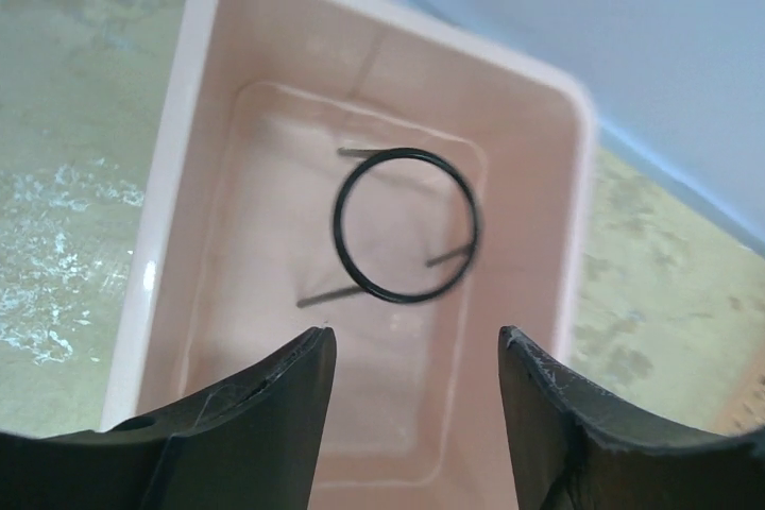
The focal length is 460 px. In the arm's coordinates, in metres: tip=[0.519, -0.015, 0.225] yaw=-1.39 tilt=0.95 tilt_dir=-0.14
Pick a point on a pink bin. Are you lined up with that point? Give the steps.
Pink bin: pixel (308, 77)
Where the gripper would land if lowered vertically: (315, 305)
Gap right in the picture ≈ -0.017 m
Gap up in the picture ≈ 0.141 m
Picture right, in the arm's axes = (cos(yaw), sin(yaw)) = (cos(-1.39), sin(-1.39)) = (0.180, -0.984)
Picture up, in the arm's axes = (-sin(yaw), cos(yaw)) = (0.984, 0.180)
Move = gap right × picture right + gap up × picture up = -0.017 × (0.180, -0.984) + 0.141 × (0.984, 0.180) = (0.136, 0.042) m
Goal = tip + move = (0.519, -0.015) + (0.136, 0.042) = (0.655, 0.027) m
Length of the move = √(0.136² + 0.042²) = 0.142 m
Lined up (within 0.02 m)? 0.142 ≥ 0.02, so no
